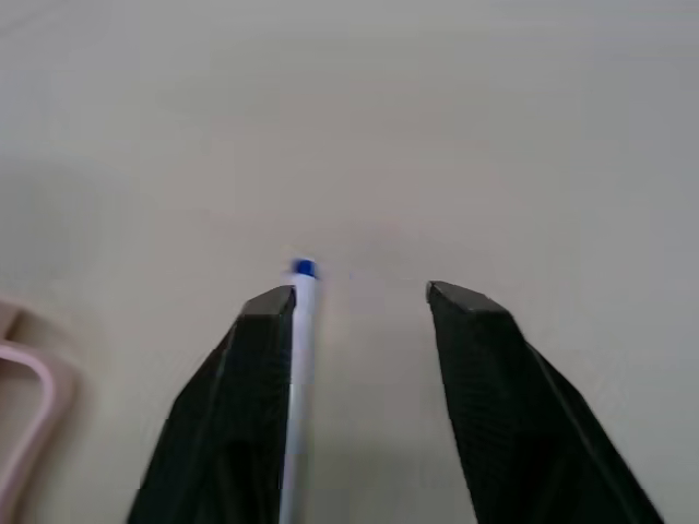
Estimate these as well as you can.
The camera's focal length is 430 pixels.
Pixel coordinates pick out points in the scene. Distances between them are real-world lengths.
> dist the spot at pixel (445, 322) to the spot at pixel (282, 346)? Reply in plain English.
Straight line: 3.4cm.
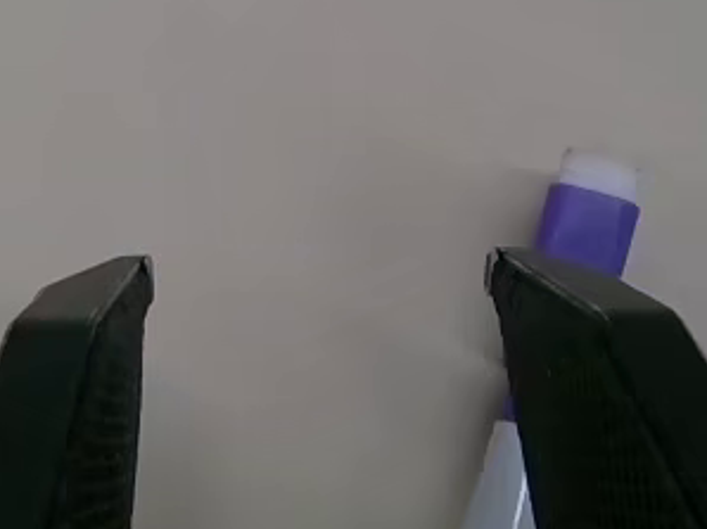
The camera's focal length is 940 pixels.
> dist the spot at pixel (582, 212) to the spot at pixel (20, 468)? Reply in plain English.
Straight line: 9.5cm.
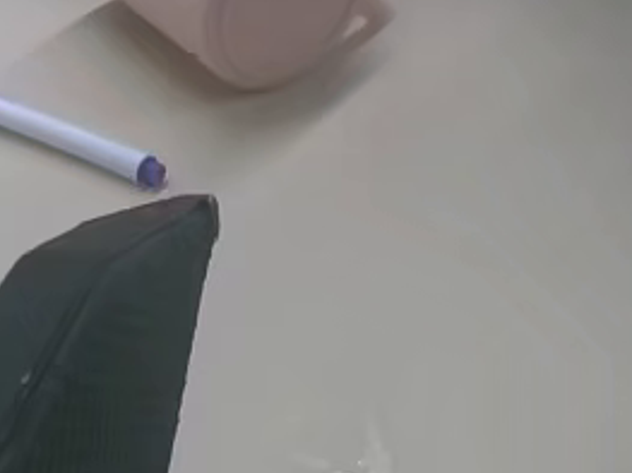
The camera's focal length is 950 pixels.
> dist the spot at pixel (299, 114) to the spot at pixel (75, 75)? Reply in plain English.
Straight line: 8.7cm.
